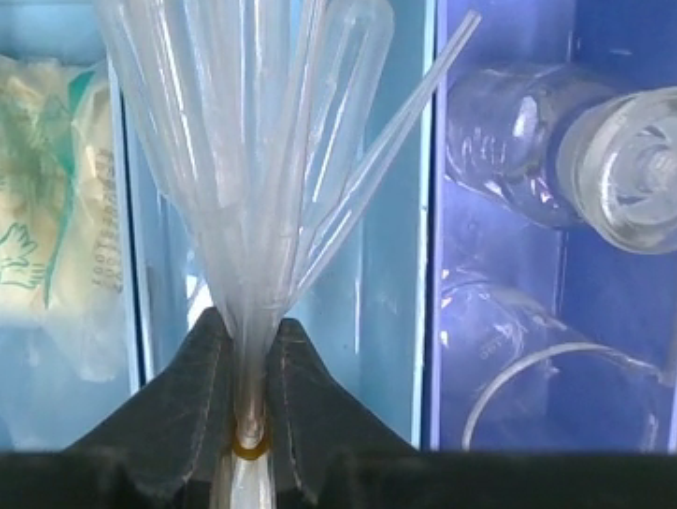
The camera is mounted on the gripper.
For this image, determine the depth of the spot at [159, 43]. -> 12.5 cm
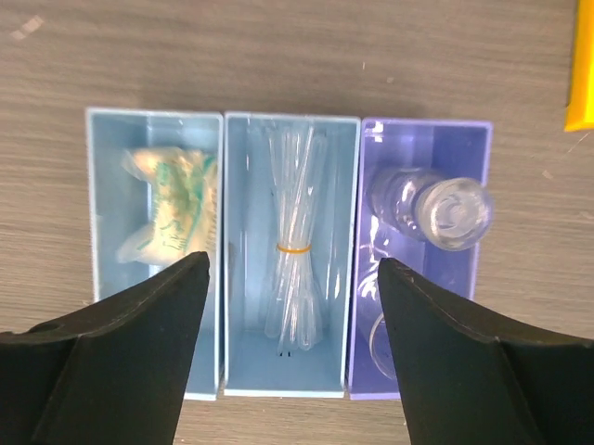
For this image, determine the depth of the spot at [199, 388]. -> 21.7 cm
